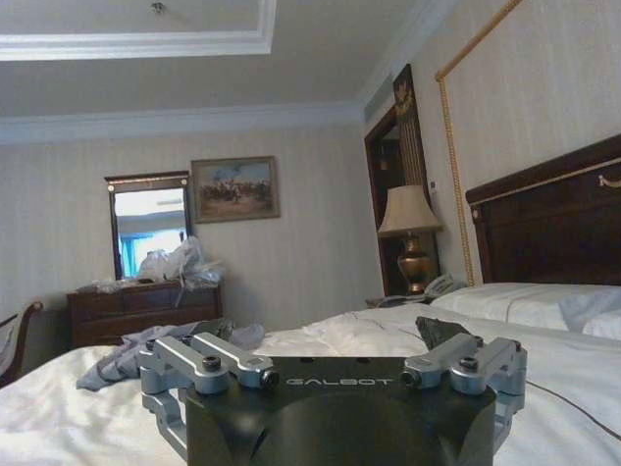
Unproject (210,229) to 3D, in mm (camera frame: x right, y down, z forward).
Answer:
(-960, -37, 3675)

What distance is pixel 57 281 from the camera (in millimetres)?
3394

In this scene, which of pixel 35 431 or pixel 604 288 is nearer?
pixel 35 431

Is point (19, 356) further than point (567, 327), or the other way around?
point (19, 356)

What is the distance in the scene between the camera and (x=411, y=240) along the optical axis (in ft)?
8.53

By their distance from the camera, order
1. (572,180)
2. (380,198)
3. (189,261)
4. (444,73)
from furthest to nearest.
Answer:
(380,198), (189,261), (444,73), (572,180)

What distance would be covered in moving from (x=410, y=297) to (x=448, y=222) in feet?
1.88

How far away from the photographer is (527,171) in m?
1.74

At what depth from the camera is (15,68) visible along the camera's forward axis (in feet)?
8.77

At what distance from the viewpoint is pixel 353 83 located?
3627 mm

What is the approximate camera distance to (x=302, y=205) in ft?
12.62

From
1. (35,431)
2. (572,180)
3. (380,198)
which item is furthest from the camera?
(380,198)

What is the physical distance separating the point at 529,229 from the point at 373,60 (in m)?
2.11

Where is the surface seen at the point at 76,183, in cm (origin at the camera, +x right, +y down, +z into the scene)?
(-216.9, -45.4, 350.6)

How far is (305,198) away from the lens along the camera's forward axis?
12.659 feet

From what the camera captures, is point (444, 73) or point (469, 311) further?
point (444, 73)

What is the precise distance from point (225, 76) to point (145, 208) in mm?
1410

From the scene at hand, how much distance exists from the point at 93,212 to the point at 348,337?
3.20 meters

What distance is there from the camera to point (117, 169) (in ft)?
11.75

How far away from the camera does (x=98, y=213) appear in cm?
351.3

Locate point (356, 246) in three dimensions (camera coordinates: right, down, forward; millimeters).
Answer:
(463, 140, 3888)

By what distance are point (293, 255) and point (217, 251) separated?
736 millimetres

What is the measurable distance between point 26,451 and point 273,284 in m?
3.06
